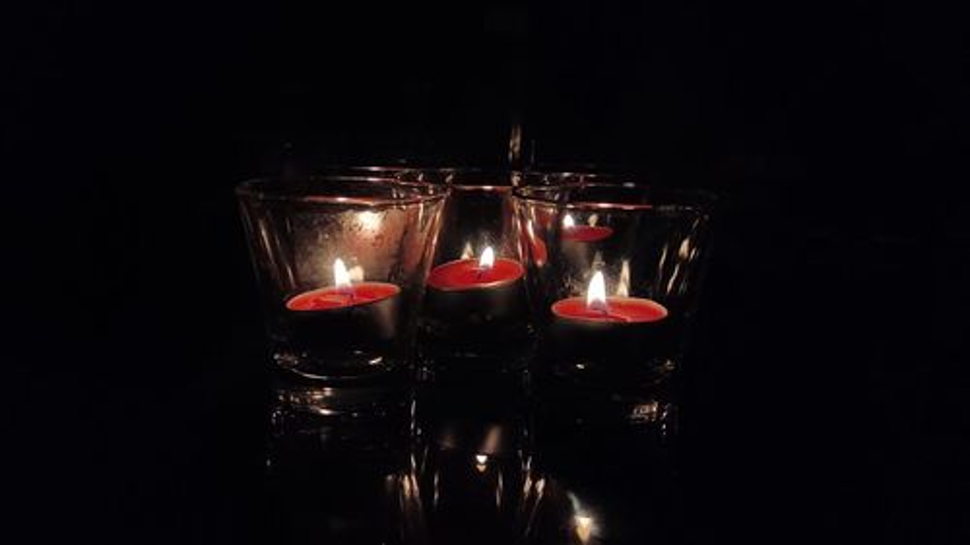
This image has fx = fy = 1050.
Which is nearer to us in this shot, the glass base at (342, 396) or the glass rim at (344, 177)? The glass base sits closer.
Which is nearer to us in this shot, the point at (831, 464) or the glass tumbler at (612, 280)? The point at (831, 464) sits closer.
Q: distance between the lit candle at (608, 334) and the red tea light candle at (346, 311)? I'd say 8.4 cm.
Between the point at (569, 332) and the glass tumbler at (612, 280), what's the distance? approx 4.0 cm
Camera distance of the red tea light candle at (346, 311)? It's about 32.9 cm away.
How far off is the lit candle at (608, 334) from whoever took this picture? It's about 33.7 cm away.
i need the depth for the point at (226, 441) The point at (226, 441) sits about 31.8 cm away.
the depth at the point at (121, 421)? Depth: 32.7 cm.
